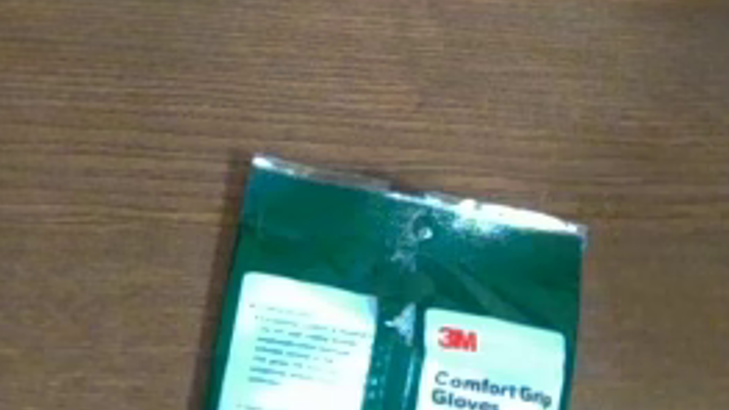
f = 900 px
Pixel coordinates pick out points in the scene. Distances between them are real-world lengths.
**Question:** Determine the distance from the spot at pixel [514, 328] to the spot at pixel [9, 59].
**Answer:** 22.1 cm

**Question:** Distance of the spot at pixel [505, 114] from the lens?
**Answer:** 37.9 cm

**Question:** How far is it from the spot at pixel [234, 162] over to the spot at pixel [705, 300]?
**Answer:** 20.5 cm

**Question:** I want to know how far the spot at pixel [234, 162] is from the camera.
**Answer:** 35.2 cm

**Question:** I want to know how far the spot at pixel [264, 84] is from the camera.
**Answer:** 35.9 cm

